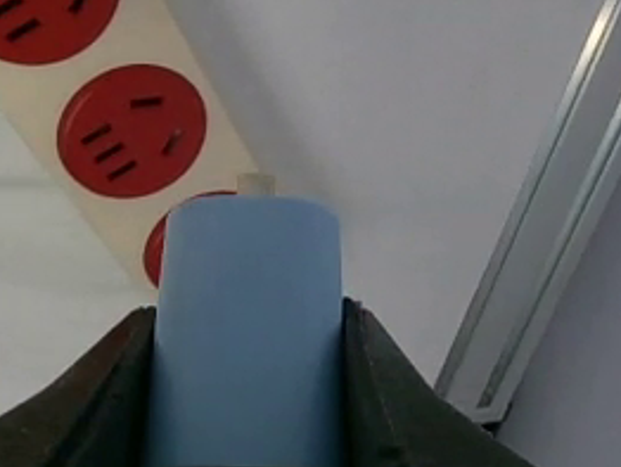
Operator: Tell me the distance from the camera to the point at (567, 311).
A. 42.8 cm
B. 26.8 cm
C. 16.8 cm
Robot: A. 42.8 cm
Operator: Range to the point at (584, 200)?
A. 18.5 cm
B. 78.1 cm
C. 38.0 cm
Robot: C. 38.0 cm
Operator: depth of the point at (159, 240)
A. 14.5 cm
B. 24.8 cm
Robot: B. 24.8 cm
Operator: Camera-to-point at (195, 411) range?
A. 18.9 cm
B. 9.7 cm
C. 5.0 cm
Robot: B. 9.7 cm
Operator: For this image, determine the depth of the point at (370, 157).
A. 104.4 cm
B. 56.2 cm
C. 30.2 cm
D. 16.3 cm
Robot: C. 30.2 cm
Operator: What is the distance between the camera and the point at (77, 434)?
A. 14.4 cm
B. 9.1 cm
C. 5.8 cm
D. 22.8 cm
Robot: B. 9.1 cm
